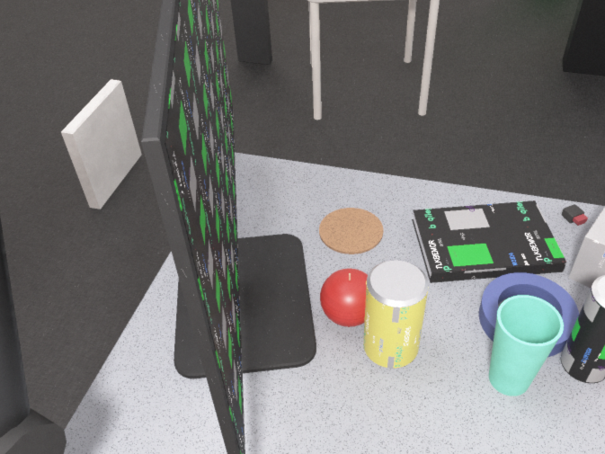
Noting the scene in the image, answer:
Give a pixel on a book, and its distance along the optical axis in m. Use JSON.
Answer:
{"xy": [485, 241], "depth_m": 0.831}

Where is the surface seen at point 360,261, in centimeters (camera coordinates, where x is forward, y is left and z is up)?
(84.0, -8.0, -4.7)

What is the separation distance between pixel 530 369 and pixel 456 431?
4.10 inches

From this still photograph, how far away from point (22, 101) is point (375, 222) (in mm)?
1976

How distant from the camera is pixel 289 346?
731 mm

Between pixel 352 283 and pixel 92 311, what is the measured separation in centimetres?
110.5

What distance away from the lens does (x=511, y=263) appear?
0.800 m

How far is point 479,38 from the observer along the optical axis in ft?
8.622

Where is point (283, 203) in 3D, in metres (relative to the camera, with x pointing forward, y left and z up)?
(0.933, 0.028, 0.035)

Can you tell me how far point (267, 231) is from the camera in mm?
890

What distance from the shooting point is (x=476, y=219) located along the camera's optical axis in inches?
33.95

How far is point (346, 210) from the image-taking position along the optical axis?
90.9 centimetres

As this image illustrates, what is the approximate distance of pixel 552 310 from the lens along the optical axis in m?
0.632

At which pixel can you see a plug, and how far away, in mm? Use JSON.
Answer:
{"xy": [574, 215], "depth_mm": 867}

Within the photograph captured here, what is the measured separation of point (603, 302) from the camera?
0.606m

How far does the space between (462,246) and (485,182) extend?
1.191 metres

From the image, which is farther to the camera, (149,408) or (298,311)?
(298,311)

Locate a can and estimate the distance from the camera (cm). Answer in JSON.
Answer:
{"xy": [394, 313], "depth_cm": 63.9}
